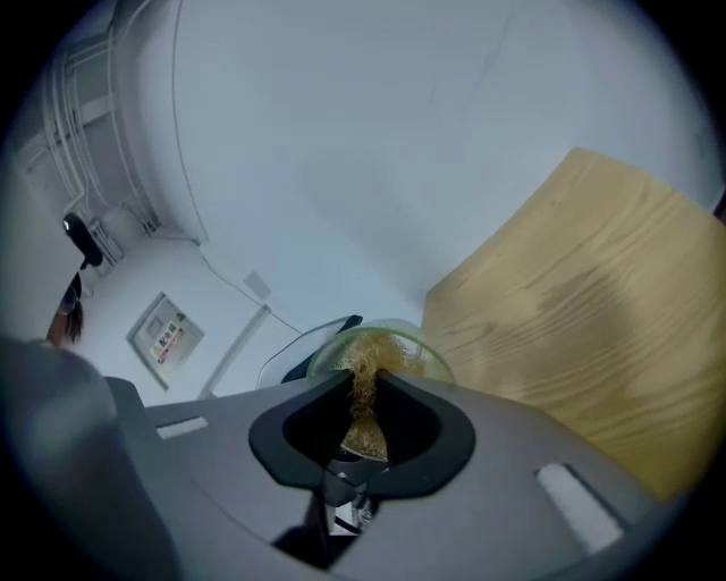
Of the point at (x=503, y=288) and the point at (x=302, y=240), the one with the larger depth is the point at (x=302, y=240).
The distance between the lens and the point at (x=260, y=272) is 100.6 cm.
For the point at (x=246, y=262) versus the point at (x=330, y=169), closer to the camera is the point at (x=330, y=169).
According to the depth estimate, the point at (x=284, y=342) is 104.1 cm from the camera.
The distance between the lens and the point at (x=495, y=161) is 26.4 cm.
